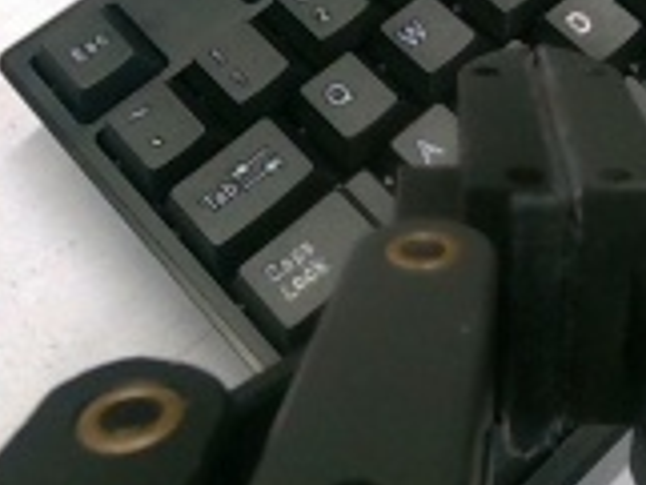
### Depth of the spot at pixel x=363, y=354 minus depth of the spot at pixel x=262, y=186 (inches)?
roughly -3.4 inches

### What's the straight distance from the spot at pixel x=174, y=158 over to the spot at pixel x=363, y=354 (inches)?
roughly 3.9 inches

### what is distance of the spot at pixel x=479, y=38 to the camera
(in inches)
roughly 6.1 inches

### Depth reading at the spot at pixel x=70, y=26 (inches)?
roughly 6.6 inches

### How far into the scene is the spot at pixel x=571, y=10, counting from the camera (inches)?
roughly 6.0 inches

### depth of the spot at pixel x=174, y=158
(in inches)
roughly 6.1 inches

